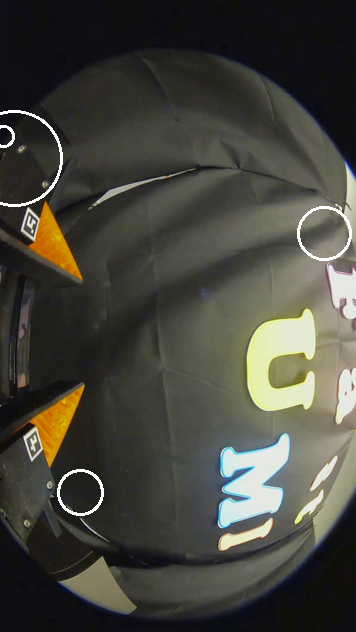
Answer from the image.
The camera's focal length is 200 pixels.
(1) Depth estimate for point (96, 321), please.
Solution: 57.0 centimeters
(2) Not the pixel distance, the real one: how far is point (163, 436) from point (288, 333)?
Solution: 54.2 centimeters
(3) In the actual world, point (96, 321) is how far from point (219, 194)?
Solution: 58.5 centimeters
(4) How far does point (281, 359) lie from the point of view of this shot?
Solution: 51.4 centimeters
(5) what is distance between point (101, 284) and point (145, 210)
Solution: 27.8 centimeters
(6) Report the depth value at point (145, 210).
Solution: 51.2 centimeters
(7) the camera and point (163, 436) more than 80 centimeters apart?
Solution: No
